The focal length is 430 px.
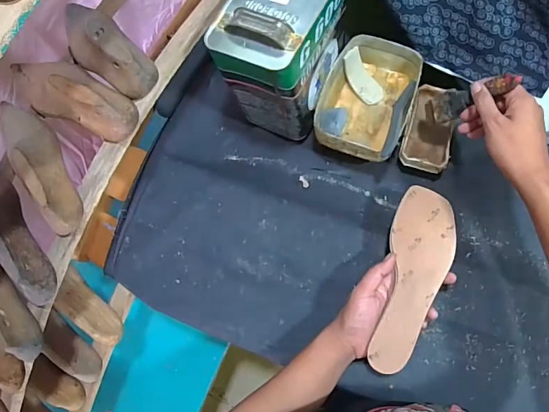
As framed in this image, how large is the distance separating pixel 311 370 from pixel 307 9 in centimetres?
39.8

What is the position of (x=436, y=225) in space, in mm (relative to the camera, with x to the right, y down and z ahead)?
(205, 24, 522)

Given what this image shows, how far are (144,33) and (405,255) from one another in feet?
2.907

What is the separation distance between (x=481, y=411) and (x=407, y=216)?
0.977 feet

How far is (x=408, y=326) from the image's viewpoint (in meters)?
0.486

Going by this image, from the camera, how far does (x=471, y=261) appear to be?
0.580m

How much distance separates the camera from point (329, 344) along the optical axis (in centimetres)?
48.4

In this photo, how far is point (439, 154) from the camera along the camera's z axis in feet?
1.944

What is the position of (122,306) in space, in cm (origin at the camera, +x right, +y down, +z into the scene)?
(-25.3, 15.3, 65.8)

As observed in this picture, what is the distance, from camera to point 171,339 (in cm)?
86.2

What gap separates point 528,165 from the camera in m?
0.384

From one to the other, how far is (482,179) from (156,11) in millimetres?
859

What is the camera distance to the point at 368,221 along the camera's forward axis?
0.612 m

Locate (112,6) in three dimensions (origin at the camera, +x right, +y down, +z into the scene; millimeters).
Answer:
(-255, -288, 561)

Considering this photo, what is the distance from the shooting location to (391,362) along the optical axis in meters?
0.483

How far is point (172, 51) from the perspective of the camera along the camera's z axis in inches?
20.41

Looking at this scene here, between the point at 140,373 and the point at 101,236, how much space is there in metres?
0.363
